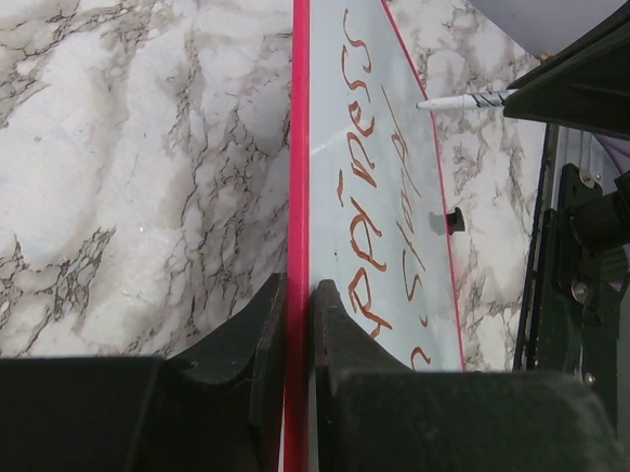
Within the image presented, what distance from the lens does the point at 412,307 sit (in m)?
0.253

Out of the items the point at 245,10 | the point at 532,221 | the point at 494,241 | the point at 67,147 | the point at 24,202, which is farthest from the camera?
the point at 532,221

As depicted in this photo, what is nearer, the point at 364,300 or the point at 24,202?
the point at 364,300

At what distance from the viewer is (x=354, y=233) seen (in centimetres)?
18.8

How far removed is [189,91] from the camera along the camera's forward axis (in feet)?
1.188

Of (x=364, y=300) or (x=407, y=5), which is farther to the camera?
(x=407, y=5)

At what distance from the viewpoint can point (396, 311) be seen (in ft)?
0.735

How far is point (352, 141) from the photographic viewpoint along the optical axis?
0.680 feet

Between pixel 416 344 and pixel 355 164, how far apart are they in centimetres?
11.5

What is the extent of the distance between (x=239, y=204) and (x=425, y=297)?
164 mm

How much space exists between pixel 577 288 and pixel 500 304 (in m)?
0.124

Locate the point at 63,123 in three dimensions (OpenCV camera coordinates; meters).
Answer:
(-0.183, -0.082, 0.307)

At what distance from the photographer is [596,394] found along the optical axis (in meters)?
0.454

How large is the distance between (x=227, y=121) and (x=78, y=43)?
0.420 ft

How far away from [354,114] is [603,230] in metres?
0.422

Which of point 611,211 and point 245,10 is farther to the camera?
point 611,211

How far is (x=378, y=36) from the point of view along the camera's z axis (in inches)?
11.52

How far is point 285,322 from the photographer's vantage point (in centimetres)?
13.0

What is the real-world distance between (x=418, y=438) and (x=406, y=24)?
0.584m

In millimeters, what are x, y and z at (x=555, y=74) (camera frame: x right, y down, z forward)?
(139, -93, 241)

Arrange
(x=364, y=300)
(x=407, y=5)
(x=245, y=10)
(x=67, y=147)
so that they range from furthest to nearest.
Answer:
(x=407, y=5) → (x=245, y=10) → (x=67, y=147) → (x=364, y=300)

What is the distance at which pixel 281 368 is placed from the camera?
0.121 metres

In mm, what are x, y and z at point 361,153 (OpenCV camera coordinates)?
(23, -42, 216)
